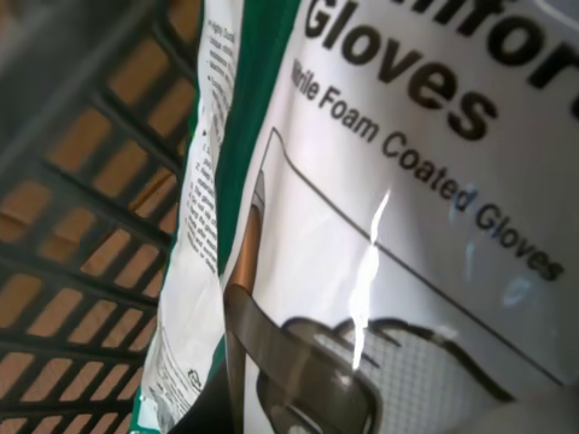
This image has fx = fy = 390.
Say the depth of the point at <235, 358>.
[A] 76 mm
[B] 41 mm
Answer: A
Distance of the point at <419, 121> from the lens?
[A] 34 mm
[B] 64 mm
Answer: B
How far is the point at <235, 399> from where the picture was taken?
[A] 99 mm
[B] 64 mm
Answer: B
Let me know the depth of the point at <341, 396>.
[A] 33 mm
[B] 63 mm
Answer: B
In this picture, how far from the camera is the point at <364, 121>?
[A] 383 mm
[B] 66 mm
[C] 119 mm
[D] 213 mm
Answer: B
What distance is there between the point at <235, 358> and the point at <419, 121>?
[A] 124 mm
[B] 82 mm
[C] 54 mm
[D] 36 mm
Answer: C
